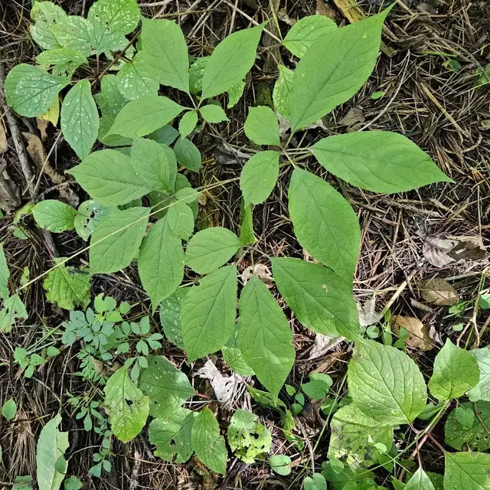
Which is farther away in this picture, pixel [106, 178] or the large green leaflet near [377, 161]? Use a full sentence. In this photo, of pixel [106, 178] and the large green leaflet near [377, 161], the more distant one is pixel [106, 178].
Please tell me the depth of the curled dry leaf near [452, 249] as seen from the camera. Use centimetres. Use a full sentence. From the viewpoint of this photo, the curled dry leaf near [452, 249] is 58.2cm away.
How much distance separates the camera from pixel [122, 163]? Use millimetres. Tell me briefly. The distance from the camera to pixel [122, 163] is 522mm.
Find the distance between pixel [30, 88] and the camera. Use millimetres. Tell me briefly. The camera is separated from pixel [30, 88] by 571mm.
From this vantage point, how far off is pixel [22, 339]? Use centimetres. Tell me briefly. Along the camera's viewing axis, pixel [22, 339] is 64.0cm out.
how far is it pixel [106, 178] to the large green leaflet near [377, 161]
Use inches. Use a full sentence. Measured in 3D, the distance from pixel [106, 178] to the large green leaflet near [377, 161] is 9.5in.
